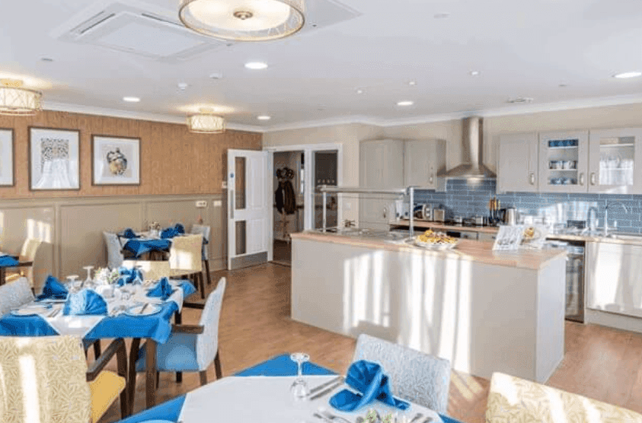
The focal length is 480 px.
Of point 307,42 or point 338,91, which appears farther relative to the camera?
point 338,91

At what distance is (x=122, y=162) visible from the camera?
6.69 meters

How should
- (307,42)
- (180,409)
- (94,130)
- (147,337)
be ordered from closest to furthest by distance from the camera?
(180,409), (147,337), (307,42), (94,130)

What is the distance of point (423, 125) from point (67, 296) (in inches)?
221

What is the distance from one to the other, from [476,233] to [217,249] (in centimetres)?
416

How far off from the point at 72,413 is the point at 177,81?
130 inches

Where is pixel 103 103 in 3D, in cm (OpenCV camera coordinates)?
(-277, -137, 595)

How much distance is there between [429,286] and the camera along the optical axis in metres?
4.10

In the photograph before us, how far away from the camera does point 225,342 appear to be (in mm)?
4441

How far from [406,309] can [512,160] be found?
2.92m

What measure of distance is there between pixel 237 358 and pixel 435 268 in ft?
6.02

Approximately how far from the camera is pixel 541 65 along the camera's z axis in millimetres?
4094

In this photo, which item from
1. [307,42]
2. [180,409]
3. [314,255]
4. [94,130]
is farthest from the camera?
[94,130]

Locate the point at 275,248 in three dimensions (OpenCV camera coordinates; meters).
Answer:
(-0.95, 0.75, 9.68)

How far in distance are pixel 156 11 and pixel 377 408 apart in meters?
2.36

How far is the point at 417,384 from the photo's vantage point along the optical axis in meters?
2.01

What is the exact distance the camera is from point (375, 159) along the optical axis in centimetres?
712

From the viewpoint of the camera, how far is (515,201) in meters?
6.50

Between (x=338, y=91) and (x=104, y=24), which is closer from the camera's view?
(x=104, y=24)

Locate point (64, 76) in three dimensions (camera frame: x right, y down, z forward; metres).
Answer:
(-2.40, -1.26, 4.36)

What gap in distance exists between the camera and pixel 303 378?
77.3 inches

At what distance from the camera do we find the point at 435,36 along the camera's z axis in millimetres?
3246
